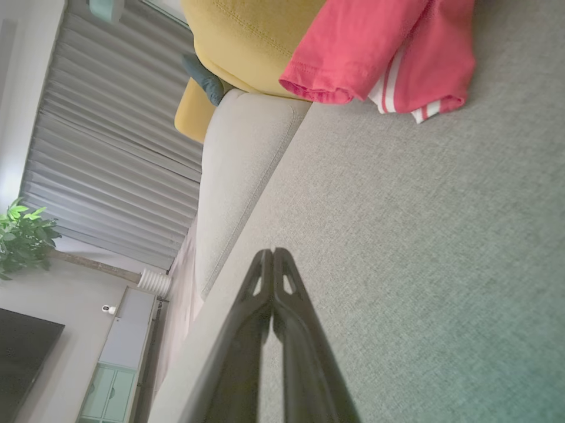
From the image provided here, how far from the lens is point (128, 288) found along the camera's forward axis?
10.106 ft

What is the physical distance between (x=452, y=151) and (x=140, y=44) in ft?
12.712

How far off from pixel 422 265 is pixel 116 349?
292.8cm

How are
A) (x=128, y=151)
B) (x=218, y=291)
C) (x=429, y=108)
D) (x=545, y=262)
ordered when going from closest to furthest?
(x=545, y=262) < (x=429, y=108) < (x=218, y=291) < (x=128, y=151)

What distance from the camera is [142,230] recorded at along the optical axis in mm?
3964

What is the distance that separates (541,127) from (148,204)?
4199 millimetres

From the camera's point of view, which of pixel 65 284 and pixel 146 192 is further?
pixel 146 192

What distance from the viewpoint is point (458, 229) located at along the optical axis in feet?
0.473

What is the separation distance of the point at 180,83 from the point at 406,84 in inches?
147.70

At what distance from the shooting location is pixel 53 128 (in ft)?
10.758

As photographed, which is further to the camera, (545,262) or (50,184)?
(50,184)

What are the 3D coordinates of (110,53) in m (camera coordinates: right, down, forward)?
(-1.867, -1.721, 3.154)

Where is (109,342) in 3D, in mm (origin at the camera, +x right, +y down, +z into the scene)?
(-1523, 1157, 2386)

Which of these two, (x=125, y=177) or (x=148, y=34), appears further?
(x=125, y=177)

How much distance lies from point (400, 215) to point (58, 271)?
3967 millimetres

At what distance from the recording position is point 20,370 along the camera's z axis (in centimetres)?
201.3

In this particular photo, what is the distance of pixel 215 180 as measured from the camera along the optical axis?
37.79 inches

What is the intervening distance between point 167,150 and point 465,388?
12.980 ft

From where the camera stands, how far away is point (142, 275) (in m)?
3.428

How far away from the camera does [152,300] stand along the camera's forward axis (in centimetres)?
310.3

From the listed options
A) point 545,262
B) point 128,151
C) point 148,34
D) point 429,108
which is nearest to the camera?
point 545,262

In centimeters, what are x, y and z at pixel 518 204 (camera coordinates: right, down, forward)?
(10.2, -0.3, 12.7)

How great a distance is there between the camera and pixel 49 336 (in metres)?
2.360
